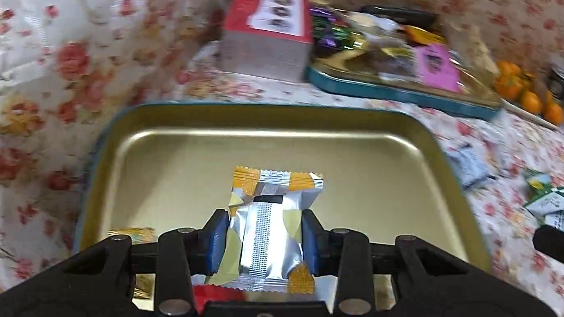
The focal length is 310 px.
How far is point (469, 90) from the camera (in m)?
0.357
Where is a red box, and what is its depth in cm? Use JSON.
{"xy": [268, 36], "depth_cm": 31.6}
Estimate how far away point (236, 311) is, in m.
0.061
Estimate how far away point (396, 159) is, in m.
0.293
